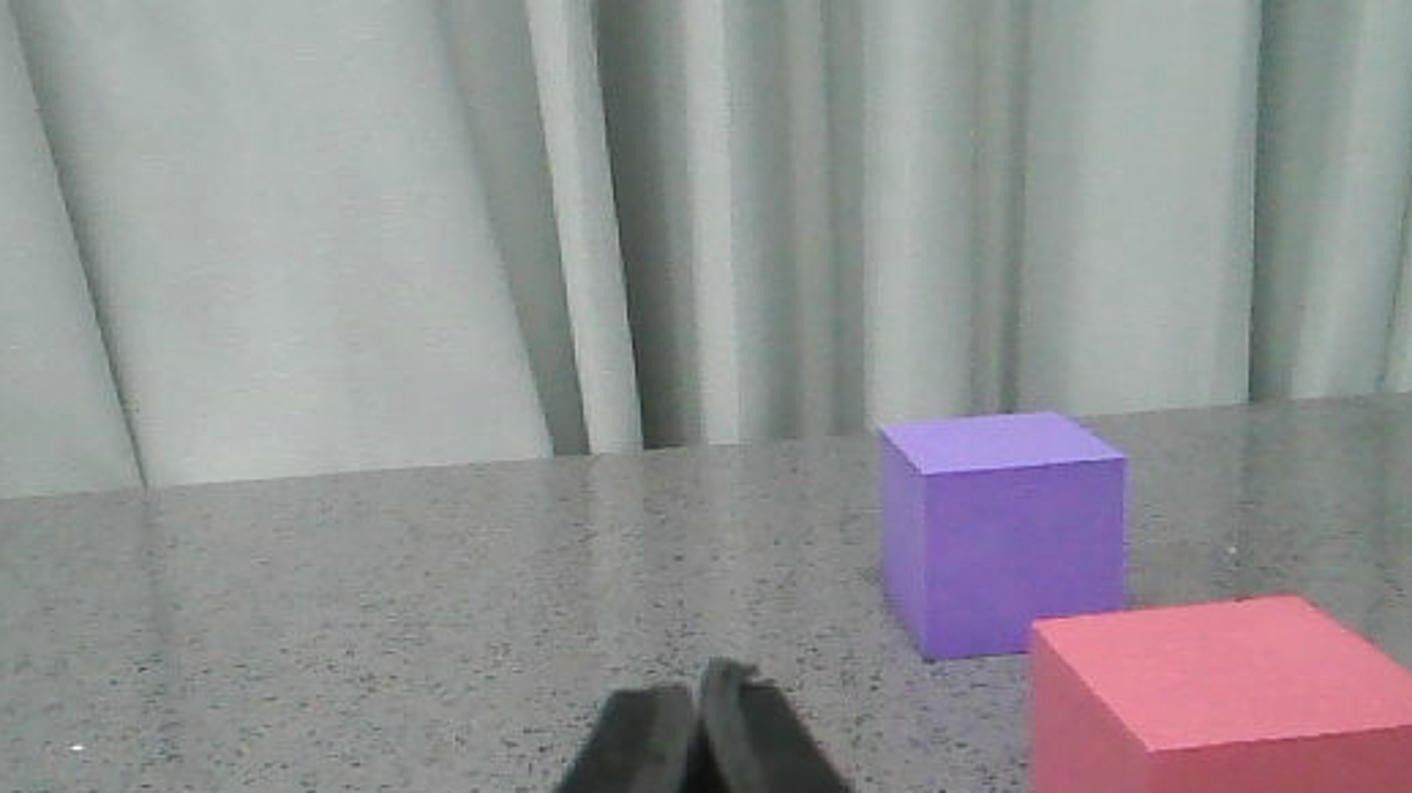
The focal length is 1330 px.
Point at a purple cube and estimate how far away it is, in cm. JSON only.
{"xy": [1004, 535], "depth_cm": 39.7}
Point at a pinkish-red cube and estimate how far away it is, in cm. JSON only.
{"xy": [1252, 788], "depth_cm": 23.5}
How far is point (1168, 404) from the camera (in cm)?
68.0
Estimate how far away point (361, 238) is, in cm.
63.4
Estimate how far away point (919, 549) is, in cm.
40.4
